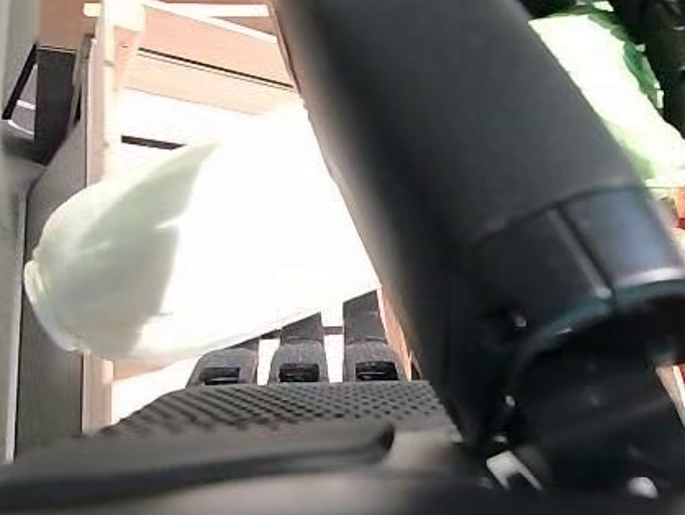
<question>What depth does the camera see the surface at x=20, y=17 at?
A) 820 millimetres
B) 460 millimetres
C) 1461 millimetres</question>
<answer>A) 820 millimetres</answer>
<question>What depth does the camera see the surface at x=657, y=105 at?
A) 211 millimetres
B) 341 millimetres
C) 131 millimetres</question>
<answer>A) 211 millimetres</answer>
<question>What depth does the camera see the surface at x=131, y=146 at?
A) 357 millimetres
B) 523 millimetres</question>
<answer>B) 523 millimetres</answer>
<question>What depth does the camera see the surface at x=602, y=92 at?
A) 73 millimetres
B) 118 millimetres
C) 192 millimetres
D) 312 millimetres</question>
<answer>C) 192 millimetres</answer>
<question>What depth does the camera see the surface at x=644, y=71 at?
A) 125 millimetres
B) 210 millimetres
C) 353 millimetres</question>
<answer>B) 210 millimetres</answer>
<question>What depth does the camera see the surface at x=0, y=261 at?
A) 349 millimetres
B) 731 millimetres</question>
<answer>B) 731 millimetres</answer>
